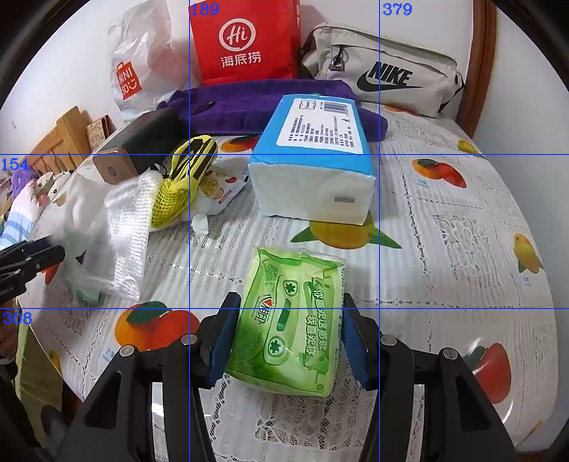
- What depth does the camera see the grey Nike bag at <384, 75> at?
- 31.2 cm
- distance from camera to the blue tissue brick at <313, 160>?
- 13.7 cm
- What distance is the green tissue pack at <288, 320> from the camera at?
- 9.6 cm
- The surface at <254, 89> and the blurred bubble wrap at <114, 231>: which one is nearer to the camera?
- The blurred bubble wrap at <114, 231>
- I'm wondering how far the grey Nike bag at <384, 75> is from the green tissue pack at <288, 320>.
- 46.8 cm
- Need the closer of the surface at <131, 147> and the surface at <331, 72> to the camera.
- The surface at <131, 147>
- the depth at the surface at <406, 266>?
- 14.8 cm
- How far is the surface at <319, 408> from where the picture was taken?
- 9.6 cm
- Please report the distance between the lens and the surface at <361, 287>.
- 14.1 cm
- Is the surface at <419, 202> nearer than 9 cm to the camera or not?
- Nope
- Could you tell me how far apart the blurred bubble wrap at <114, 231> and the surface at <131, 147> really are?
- 12.8 cm
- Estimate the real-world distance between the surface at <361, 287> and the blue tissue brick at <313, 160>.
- 9.1 cm
